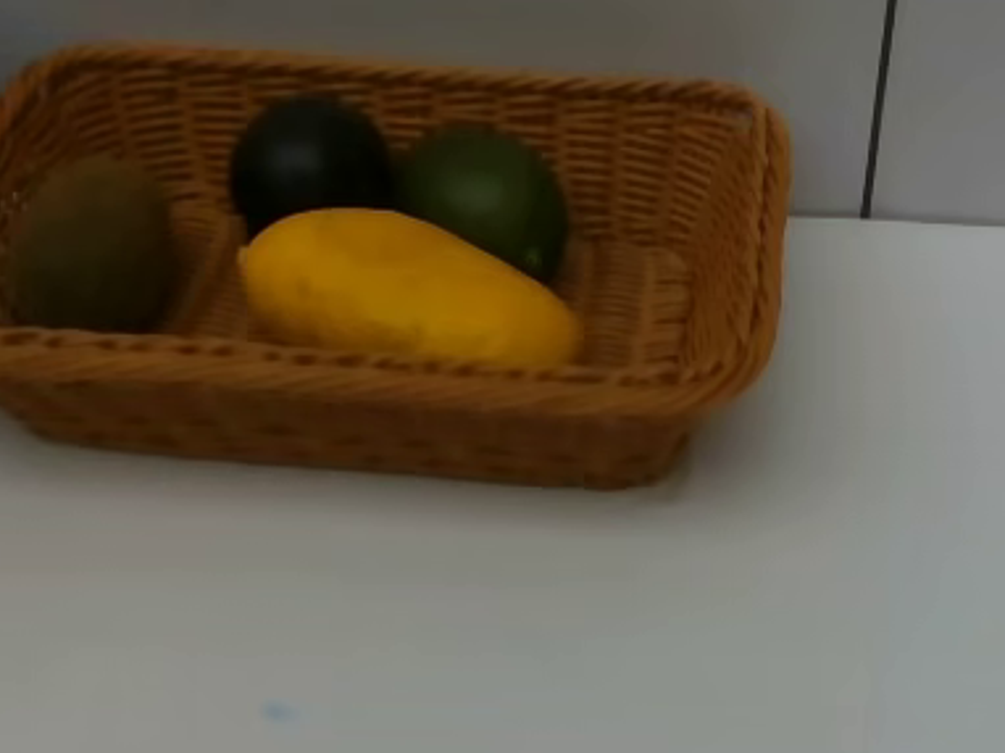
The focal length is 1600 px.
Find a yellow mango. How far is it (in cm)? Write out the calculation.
Location: (380, 283)
Endpoints: (239, 268), (556, 299)
Size in pixels = √((556 − 239)² + (299 − 268)²) = 319 px
Physical size ≈ 11.0 cm
Distance from the camera = focal length × physical size ÷ size in pixels = 1600 × 11.0 ÷ 319 = 55.2 cm
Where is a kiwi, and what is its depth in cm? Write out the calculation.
Location: (93, 251)
Endpoints: (11, 243), (174, 243)
Size in pixels = 174 − 11 = 163 px
Physical size ≈ 5.6 cm
Distance from the camera = focal length × physical size ÷ size in pixels = 1600 × 5.6 ÷ 163 = 55.0 cm
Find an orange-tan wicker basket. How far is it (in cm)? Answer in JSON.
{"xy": [677, 167], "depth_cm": 64.6}
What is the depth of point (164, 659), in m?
0.502
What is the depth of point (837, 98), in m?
0.659
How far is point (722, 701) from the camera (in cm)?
49.9
